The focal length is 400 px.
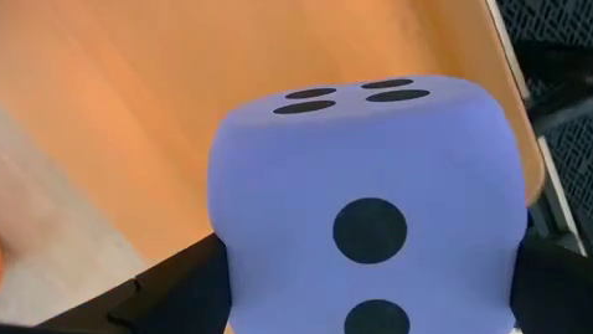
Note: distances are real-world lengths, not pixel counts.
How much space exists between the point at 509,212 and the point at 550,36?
20.20 inches

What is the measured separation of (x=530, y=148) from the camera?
0.575 feet

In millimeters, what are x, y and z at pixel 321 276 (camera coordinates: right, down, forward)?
(6, 25, 92)

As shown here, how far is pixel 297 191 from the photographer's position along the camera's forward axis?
89 mm

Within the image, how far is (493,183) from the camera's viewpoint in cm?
8.6

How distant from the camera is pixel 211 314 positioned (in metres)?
0.087

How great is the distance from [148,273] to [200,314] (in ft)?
0.044

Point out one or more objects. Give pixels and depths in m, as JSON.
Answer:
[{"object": "purple die", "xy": [364, 230], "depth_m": 0.089}]

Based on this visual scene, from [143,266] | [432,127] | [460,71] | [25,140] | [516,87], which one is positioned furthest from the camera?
[143,266]

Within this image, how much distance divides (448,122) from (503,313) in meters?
0.049

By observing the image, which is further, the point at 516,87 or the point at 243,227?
the point at 516,87

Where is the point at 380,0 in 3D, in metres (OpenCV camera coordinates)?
(0.044, -0.087, 0.209)

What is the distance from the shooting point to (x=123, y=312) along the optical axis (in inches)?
2.49

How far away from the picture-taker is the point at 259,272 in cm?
9.3

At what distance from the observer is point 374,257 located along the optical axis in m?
0.090

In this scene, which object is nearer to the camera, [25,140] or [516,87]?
[516,87]

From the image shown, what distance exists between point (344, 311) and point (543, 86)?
0.660 feet

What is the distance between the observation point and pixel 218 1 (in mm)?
212
